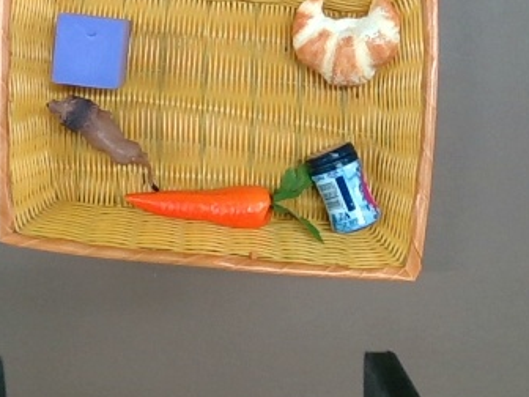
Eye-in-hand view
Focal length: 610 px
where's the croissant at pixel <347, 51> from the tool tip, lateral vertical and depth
12.3 centimeters right, 9.5 centimeters up, 40.1 centimeters forward
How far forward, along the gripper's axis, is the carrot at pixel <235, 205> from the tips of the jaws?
41.9 centimeters
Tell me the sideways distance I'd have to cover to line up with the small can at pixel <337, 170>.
11.7 centimeters right
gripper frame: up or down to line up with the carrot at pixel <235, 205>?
down
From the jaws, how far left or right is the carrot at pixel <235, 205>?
2.3 centimeters right
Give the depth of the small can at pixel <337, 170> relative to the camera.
56.6 centimeters
